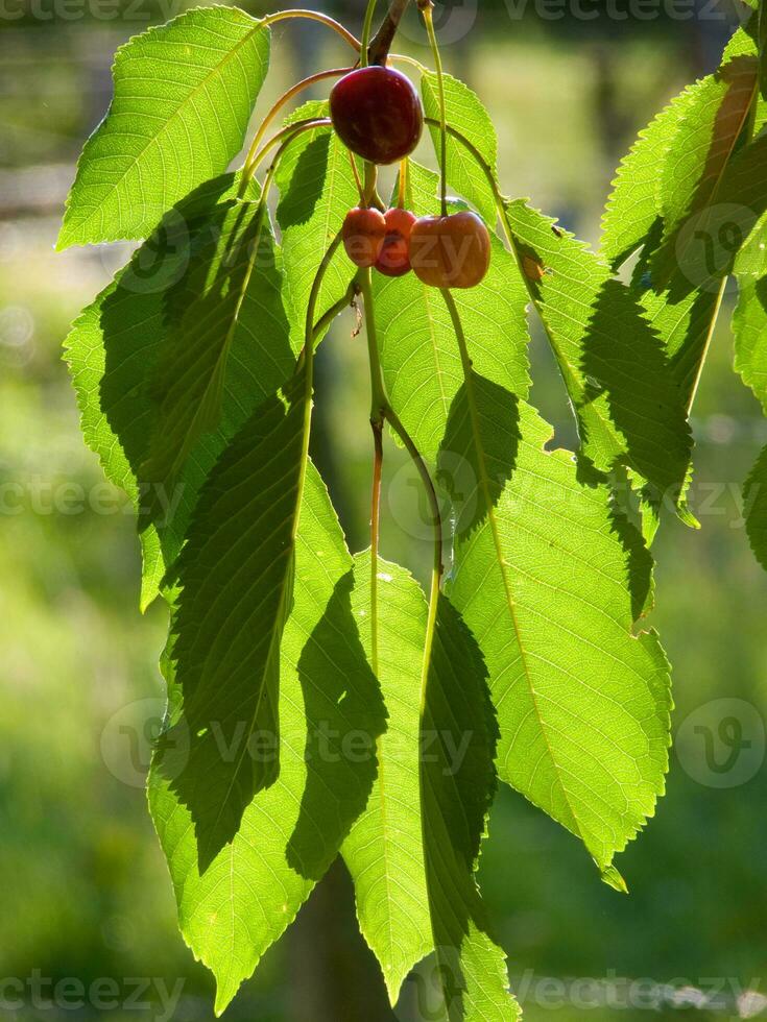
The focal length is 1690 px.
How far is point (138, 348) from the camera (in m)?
0.389
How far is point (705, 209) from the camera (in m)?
0.381
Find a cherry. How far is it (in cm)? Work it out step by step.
Location: (377, 114)
Endpoints: (349, 73), (406, 155)
Apparent size = √((406 − 349)² + (155 − 73)²) = 100 px
Real size ≈ 2.2 cm
Depth = focal length × real size ÷ apparent size = 1690 × 2.2 ÷ 100 = 37.2 cm
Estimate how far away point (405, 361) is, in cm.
41.4
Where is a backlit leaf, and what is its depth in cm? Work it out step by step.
Location: (167, 123)
Endpoints: (79, 244), (244, 13)
Apparent size = √((244 − 79)² + (244 − 13)²) = 284 px
Real size ≈ 6.8 cm
Depth = focal length × real size ÷ apparent size = 1690 × 6.8 ÷ 284 = 40.5 cm
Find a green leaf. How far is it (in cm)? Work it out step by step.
Location: (304, 780)
Endpoints: (216, 1010), (325, 488)
Apparent size = √((325 − 216)² + (1010 − 488)²) = 533 px
Real size ≈ 12.2 cm
Depth = focal length × real size ÷ apparent size = 1690 × 12.2 ÷ 533 = 38.7 cm
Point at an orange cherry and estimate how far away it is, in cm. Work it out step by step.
Location: (450, 250)
Endpoints: (410, 250), (489, 250)
Apparent size = 489 − 410 = 79 px
Real size ≈ 1.8 cm
Depth = focal length × real size ÷ apparent size = 1690 × 1.8 ÷ 79 = 38.5 cm
